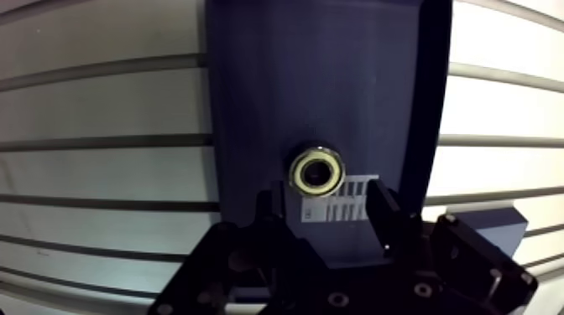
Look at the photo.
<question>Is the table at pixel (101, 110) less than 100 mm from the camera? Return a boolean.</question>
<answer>False</answer>
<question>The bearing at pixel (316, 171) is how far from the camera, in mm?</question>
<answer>196 mm</answer>
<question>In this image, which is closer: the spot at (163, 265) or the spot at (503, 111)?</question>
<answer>The spot at (503, 111)</answer>
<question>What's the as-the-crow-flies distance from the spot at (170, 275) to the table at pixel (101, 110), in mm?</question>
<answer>145 mm</answer>
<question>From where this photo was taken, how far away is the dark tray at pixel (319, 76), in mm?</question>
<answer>175 mm</answer>
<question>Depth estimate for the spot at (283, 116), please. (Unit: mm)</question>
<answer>185 mm</answer>
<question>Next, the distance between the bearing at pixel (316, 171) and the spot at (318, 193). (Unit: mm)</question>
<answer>13 mm</answer>
